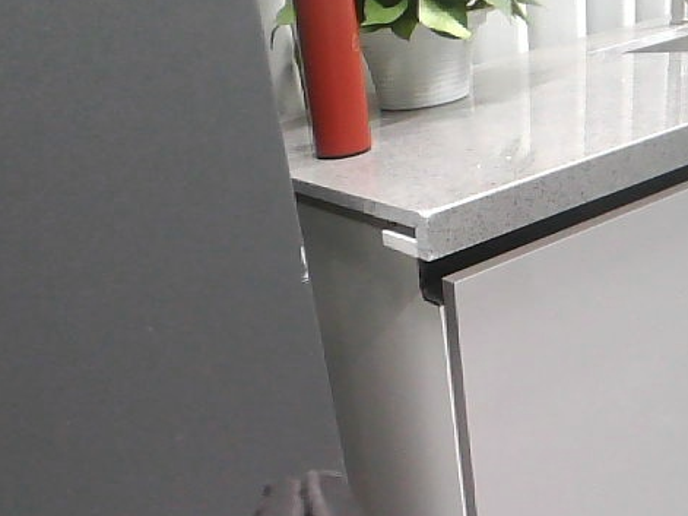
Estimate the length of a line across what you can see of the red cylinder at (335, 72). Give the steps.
Physical span ≈ 6.6 cm
Endpoints: (304, 77), (361, 69)
Span in the image = √((361 − 304)² + (77 − 69)²) = 58 px
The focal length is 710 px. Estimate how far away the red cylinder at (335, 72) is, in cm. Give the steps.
Distance from the camera = focal length × physical span ÷ span in the image = 710 × 6.6 ÷ 58 = 80.8 cm
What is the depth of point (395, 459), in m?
0.823
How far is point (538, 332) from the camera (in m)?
0.721
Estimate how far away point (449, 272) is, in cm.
68.0
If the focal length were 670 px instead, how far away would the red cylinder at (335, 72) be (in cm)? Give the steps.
Distance from the camera = focal length × physical span ÷ span in the image = 670 × 6.6 ÷ 58 = 76.2 cm
